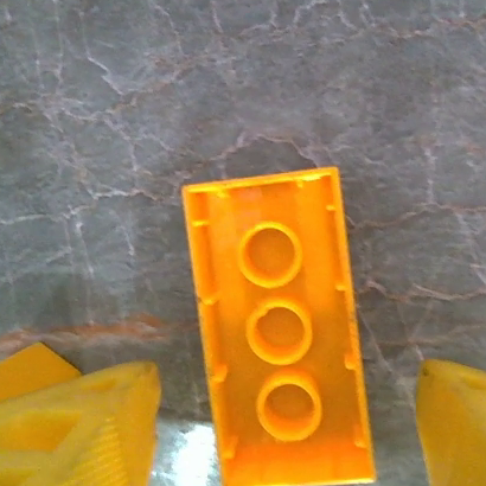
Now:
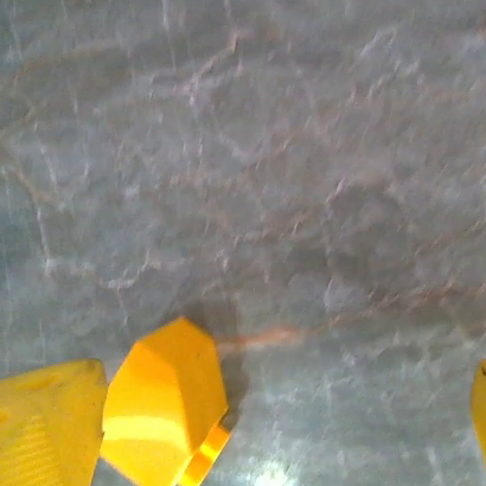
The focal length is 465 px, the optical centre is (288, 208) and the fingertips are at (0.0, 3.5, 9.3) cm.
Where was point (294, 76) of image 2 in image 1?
out of view
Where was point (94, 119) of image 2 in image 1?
out of view
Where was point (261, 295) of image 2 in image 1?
[123, 273]
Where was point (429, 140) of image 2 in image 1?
[366, 92]
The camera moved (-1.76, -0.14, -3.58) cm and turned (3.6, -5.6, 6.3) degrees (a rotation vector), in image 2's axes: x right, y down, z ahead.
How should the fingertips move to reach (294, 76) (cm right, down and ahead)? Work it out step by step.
Match in image 1: out of view, so can't triangulate
Depth by eye ≈ 14.7 cm
Right of the camera = (x - centre x) * depth / focal length = (294 - 288) * 14.7 / 465 = 0.2 cm
Down from the camera = (y - centre y) * depth / focal length = (76 - 208) * 14.7 / 465 = -4.2 cm
Offset = (right, down, depth) - fingertips = (0.2, -4.2, 14.7) - (0.0, 3.5, 9.3) = (0.2, -7.7, 5.4) cm
Is that point where the fingertips would close? no
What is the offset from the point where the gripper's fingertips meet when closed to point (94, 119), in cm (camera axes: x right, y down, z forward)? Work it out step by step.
Match in image 1: out of view, so can't triangulate
Depth by eye ≈ 15.8 cm
Right of the camera = (x - centre x) * depth / focal length = (94 - 288) * 15.8 / 465 = -6.6 cm
Down from the camera = (y - centre y) * depth / focal length = (119 - 208) * 15.8 / 465 = -3.0 cm
Offset = (right, down, depth) - fingertips = (-6.6, -3.0, 15.8) - (0.0, 3.5, 9.3) = (-6.6, -6.5, 6.5) cm
Is that point where the fingertips would close? no
